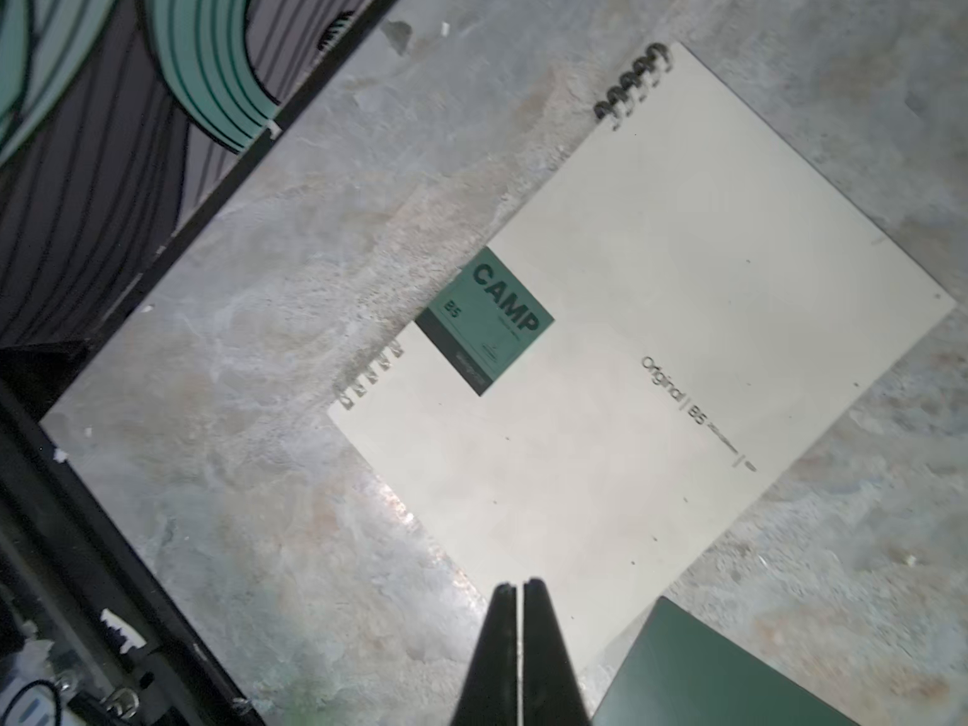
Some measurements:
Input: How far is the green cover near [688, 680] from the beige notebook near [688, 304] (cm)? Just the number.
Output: 18.0
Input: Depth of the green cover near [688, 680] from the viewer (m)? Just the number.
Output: 0.216
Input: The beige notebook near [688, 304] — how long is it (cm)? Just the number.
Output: 27.2
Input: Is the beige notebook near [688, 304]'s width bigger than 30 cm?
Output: No.
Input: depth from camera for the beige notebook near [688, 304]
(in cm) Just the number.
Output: 22.3
